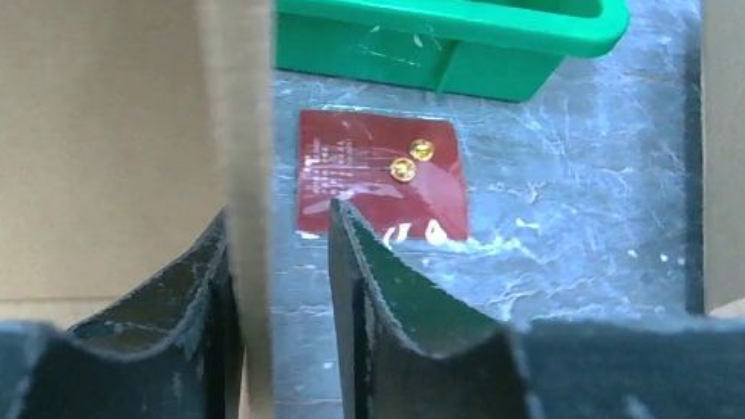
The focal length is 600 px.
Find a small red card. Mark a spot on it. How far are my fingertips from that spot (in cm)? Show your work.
Where the fingertips would meet: at (288, 216), depth ≈ 14.9 cm
Small red card: at (413, 199), depth ≈ 24.9 cm
Ahead = object depth − fingertip depth = 24.9 − 14.9 = 10.0 cm
Right of the fingertips ≈ 5.1 cm
Down from the fingertips ≈ 0.5 cm
Straight-line distance = √(ahead² + right² + down²) = √(10.0² + 5.1² + 0.5²) = 11.2 cm
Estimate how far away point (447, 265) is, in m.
0.235
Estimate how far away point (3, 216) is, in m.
0.166
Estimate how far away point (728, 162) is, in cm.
23.1
